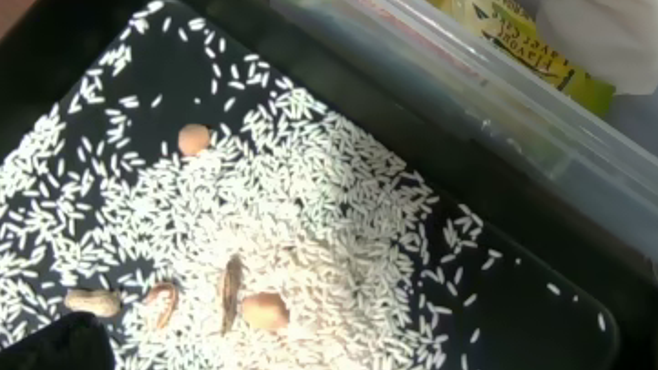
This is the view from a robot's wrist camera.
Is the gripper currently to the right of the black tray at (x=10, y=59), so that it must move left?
yes
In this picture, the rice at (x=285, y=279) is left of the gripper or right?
left
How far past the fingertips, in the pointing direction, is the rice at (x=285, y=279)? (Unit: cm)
11.4 cm
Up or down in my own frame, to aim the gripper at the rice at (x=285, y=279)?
down
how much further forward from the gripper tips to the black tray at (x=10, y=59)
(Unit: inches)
5.5 in
